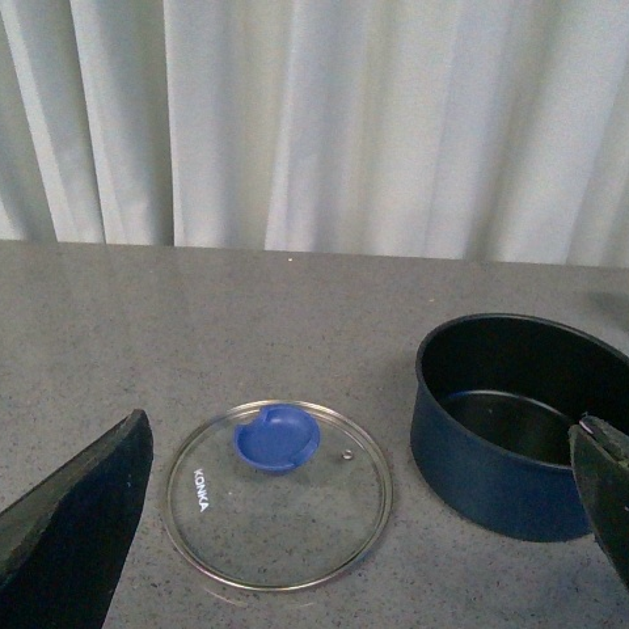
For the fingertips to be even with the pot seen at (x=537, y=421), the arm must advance 0.265 m.
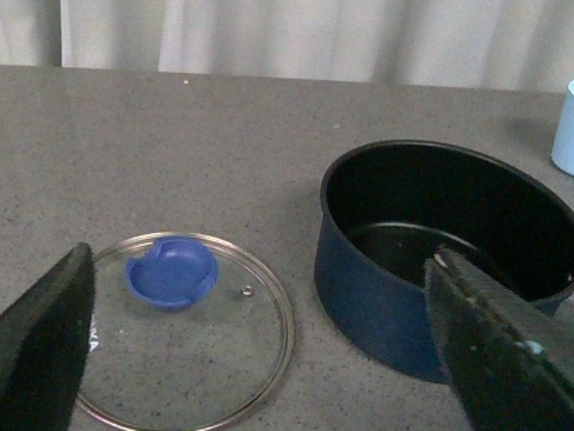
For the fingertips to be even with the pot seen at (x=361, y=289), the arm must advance 0.175 m.
